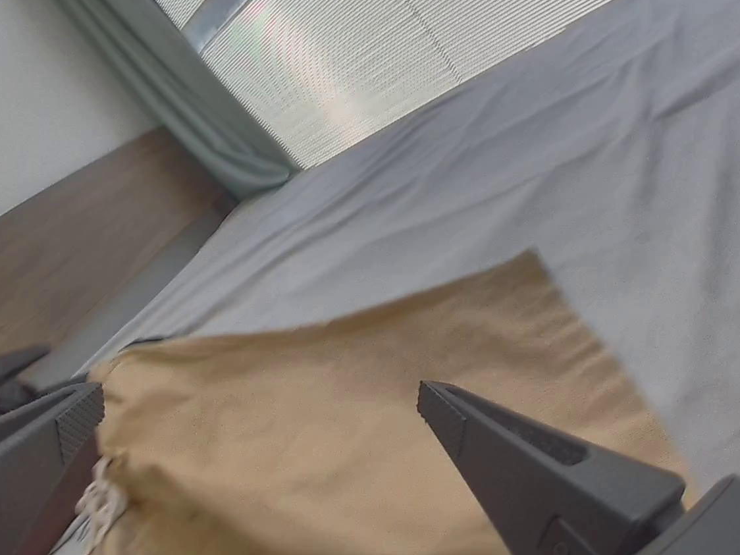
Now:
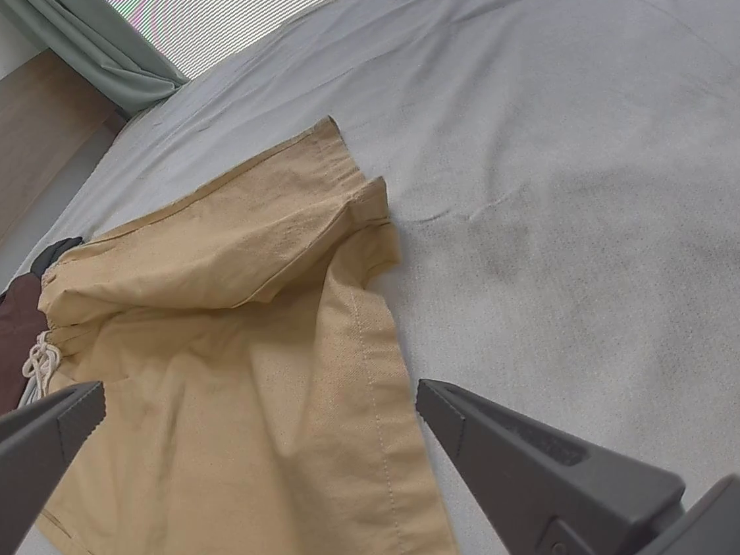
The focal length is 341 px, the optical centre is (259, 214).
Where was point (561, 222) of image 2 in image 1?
out of view
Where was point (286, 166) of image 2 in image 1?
[475, 319]
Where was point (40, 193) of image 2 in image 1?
[137, 270]
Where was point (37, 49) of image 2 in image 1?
[152, 124]
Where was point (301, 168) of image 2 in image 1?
[501, 326]
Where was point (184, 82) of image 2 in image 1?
[299, 170]
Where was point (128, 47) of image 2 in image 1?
[243, 131]
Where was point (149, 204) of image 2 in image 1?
[262, 321]
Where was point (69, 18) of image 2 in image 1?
[186, 97]
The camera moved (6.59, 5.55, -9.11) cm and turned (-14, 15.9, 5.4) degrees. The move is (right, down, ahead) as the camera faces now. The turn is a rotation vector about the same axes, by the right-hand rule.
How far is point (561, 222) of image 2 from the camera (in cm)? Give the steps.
In image 1: out of view, so can't triangulate
Depth ≈ 14.8 cm
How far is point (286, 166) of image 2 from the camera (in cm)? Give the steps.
In image 1: (475, 319)
Lens distortion: too large to triangulate
Depth ≈ 36.5 cm
